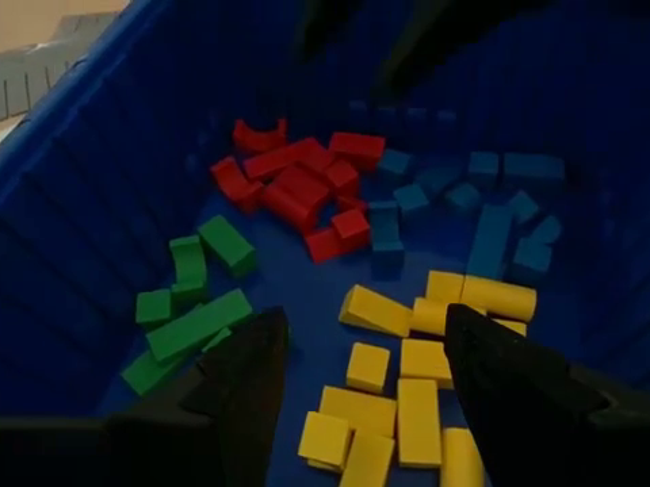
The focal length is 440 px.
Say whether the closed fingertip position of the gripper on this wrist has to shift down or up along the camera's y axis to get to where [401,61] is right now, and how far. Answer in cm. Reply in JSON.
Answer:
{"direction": "up", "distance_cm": 9.2}

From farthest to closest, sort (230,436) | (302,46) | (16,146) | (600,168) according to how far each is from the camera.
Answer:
(600,168)
(16,146)
(302,46)
(230,436)

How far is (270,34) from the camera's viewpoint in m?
0.437

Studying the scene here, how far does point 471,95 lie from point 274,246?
9.66 inches

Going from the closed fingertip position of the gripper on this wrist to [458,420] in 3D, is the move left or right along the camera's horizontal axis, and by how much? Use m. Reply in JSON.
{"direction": "right", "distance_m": 0.095}

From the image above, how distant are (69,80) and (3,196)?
3.82 inches

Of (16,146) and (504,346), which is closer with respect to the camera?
(504,346)

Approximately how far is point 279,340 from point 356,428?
27.3 centimetres

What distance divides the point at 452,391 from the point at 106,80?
36.1 cm

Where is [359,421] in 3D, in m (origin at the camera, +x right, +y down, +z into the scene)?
(0.027, 0.137, 0.335)

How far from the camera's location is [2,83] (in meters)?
0.701

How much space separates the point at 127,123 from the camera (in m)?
0.353

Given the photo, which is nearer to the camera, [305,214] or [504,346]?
[504,346]

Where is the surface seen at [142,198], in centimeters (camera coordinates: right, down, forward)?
(-16.1, -4.0, 38.8)

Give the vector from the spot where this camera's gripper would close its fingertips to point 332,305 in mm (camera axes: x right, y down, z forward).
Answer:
(-4, 38, 304)

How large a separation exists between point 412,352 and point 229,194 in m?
0.258

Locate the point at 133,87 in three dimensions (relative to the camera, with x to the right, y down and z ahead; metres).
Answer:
(-0.153, -0.125, 0.351)

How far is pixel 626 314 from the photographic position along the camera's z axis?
0.987ft

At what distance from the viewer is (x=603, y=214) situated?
0.365m

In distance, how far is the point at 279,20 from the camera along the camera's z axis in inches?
16.65

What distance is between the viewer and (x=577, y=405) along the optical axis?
0.061 metres

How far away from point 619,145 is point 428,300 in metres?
0.203

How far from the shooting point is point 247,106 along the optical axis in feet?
1.693

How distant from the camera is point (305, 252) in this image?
0.449m

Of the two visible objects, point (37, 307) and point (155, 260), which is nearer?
point (37, 307)

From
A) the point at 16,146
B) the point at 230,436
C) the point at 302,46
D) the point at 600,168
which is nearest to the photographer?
the point at 230,436

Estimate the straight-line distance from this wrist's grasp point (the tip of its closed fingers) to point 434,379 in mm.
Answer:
258
